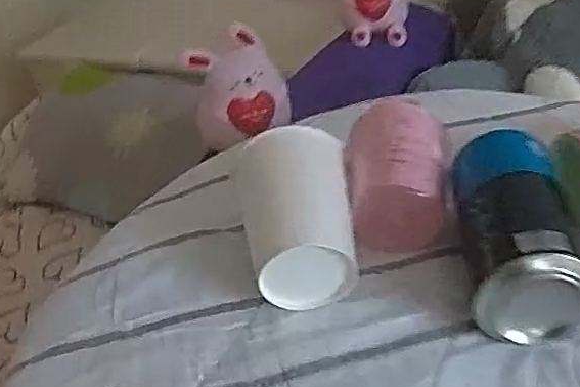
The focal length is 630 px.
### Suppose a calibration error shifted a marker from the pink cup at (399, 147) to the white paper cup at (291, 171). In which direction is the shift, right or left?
left

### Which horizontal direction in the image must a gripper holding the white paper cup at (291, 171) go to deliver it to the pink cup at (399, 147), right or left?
right

